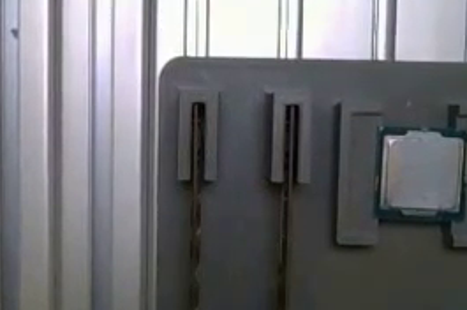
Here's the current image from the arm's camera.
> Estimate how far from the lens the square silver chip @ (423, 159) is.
0.275 m
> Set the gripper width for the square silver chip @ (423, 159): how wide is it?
0.033 m
